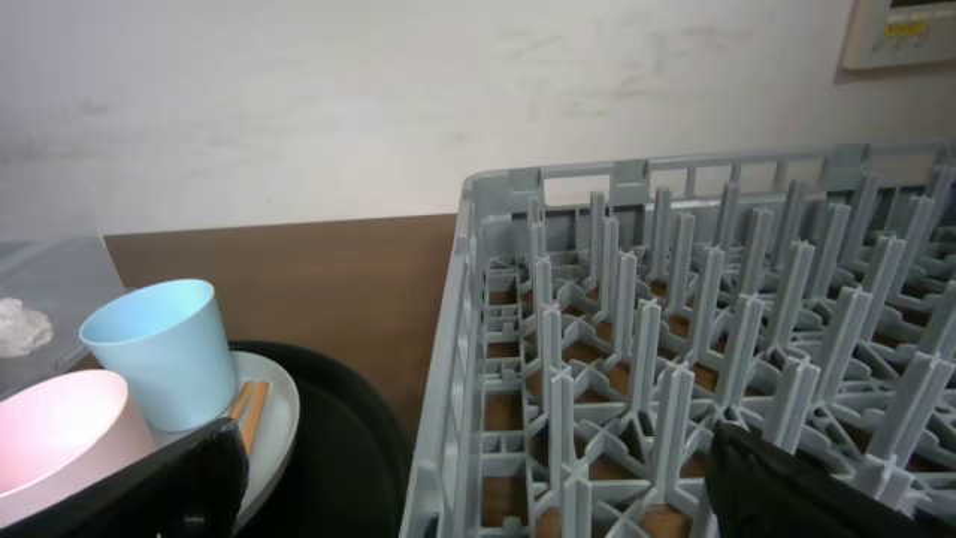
Estimate the camera's range to the light-blue cup at x=154, y=335. [inches] -> 11.2 in
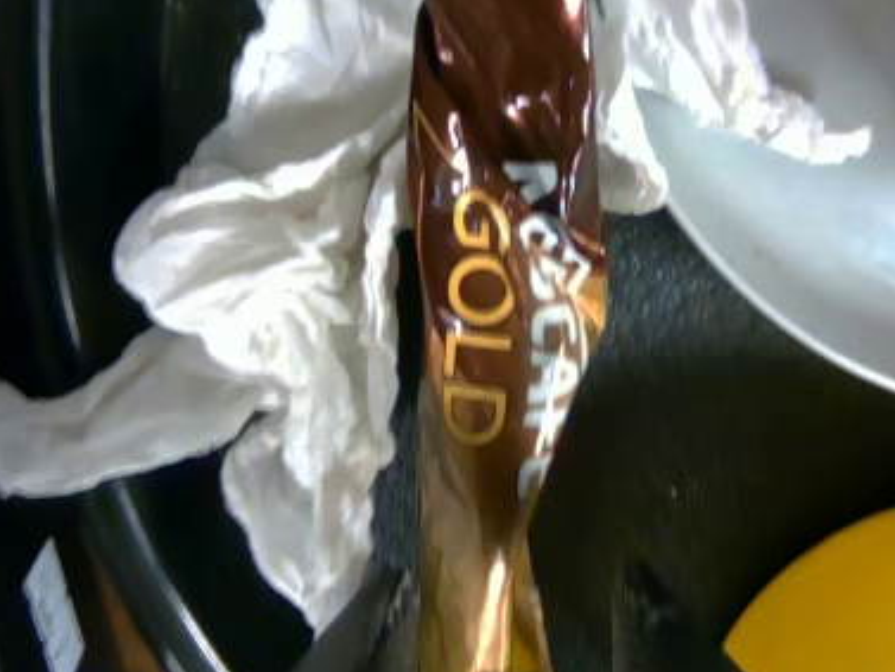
Estimate the camera's range to the plate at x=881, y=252. [inches] -> 5.2 in
